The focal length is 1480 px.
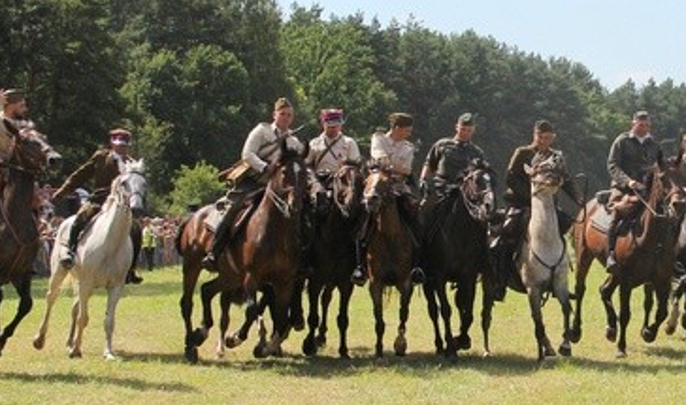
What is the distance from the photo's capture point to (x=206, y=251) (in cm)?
1896

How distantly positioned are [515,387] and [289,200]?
3.52 m

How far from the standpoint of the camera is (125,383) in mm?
16623

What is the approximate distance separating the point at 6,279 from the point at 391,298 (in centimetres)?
1394

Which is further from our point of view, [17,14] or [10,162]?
[17,14]

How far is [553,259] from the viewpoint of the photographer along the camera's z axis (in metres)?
18.0

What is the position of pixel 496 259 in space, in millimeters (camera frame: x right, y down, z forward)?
(1988, 732, 19088)

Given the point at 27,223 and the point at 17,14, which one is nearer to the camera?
the point at 27,223

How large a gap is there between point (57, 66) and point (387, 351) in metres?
55.1

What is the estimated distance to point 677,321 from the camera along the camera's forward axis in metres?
21.8

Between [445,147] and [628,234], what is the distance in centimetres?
278

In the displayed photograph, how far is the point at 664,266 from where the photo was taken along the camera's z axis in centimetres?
1940

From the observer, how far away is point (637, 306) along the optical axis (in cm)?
2760

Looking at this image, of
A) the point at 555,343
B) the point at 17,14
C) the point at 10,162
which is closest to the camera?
the point at 10,162

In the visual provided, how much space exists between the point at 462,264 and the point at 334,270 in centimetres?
169

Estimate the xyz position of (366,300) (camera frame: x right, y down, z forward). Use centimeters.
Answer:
(49, 204, 3079)

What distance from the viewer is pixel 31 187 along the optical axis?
17.6m

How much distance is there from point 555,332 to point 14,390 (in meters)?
9.54

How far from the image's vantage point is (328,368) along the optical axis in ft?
59.3

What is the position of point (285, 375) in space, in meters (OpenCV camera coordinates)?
(-0.67, 2.02, 17.31)

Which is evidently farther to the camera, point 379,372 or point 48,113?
point 48,113

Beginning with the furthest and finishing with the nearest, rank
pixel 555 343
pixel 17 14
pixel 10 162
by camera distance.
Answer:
1. pixel 17 14
2. pixel 555 343
3. pixel 10 162

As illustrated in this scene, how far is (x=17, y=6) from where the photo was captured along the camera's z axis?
7281cm
